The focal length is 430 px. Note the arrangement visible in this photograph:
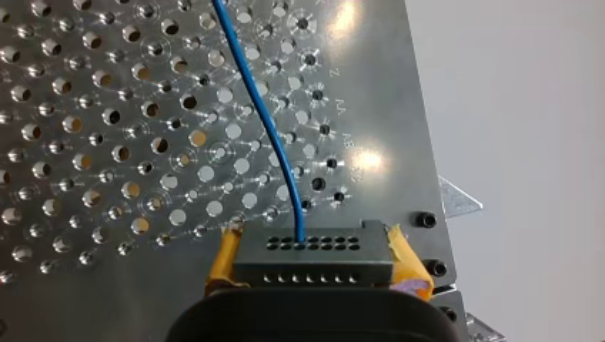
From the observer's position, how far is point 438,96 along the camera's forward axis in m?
0.280

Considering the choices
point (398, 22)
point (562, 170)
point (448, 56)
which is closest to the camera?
point (398, 22)

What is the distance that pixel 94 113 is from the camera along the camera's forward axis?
0.737 ft

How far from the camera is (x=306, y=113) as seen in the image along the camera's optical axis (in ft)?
0.793

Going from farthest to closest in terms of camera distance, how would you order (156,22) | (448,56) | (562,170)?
(562,170) > (448,56) > (156,22)

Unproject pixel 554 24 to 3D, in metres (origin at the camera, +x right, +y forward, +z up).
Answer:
(0.168, 0.290, 0.107)

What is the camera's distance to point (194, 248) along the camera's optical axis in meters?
0.236

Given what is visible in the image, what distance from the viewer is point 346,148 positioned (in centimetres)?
24.7

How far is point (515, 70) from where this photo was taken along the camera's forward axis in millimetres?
288

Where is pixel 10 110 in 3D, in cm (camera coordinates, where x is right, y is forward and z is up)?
(-14.9, 21.8, 3.7)

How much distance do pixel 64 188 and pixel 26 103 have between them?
47 mm

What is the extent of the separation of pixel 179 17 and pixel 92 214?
0.114m

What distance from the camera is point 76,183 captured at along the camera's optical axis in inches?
8.86

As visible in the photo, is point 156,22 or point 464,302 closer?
point 156,22

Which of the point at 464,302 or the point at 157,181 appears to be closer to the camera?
the point at 157,181

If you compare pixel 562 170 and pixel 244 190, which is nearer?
pixel 244 190

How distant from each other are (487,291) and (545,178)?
0.088m

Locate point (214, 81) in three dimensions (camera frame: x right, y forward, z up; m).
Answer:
(-0.049, 0.233, 0.055)

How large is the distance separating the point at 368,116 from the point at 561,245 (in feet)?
0.587

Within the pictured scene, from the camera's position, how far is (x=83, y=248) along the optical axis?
22.7cm

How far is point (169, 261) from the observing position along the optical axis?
234 mm

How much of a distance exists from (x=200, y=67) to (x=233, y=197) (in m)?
0.072
